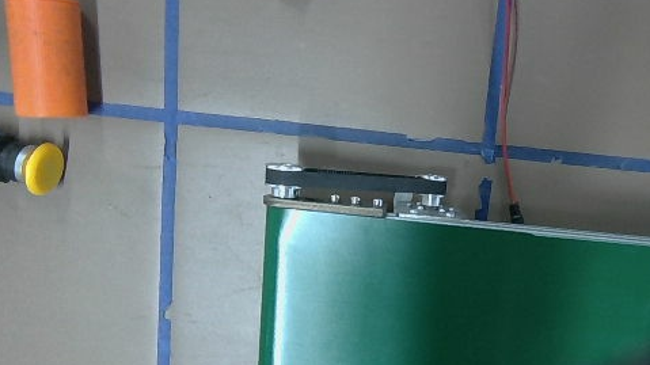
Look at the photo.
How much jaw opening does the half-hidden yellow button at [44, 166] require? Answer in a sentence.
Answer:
The width across the half-hidden yellow button at [44, 166] works out to 3.5 cm.
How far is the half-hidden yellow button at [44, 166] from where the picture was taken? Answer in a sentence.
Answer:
The half-hidden yellow button at [44, 166] sits 45.8 cm from the camera.
